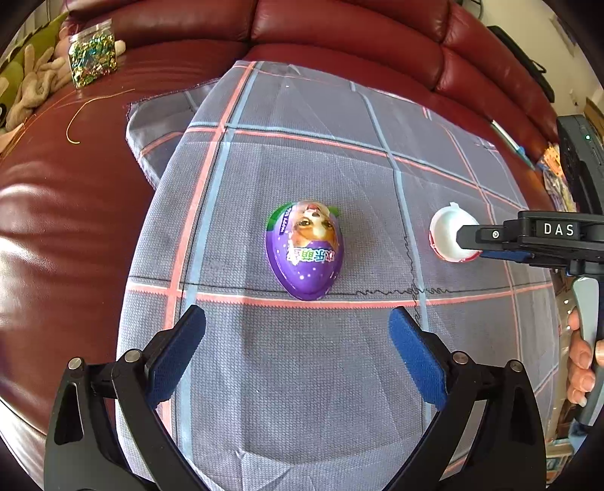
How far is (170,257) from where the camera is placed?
0.136m

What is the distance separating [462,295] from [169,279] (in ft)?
0.766

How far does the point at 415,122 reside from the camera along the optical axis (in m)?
0.283

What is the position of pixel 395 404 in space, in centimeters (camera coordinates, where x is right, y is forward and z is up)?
(6.9, 12.0, -10.8)

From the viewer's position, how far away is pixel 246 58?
0.424m

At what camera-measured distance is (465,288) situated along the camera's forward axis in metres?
0.170

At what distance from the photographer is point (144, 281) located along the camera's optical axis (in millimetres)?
126

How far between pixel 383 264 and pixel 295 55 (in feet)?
1.957

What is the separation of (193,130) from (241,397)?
0.222 meters

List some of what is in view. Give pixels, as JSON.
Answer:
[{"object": "dark red leather sofa", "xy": [76, 226]}]

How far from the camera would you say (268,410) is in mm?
109

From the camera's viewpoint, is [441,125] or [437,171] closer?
[437,171]

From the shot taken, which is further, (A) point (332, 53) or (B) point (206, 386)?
(A) point (332, 53)

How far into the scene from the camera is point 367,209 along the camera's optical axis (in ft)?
0.600

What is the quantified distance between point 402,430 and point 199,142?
28.3 centimetres

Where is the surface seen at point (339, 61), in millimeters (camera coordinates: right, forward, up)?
(124, 488, 511)

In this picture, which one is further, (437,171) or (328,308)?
(437,171)

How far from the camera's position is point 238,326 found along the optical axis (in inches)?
5.00
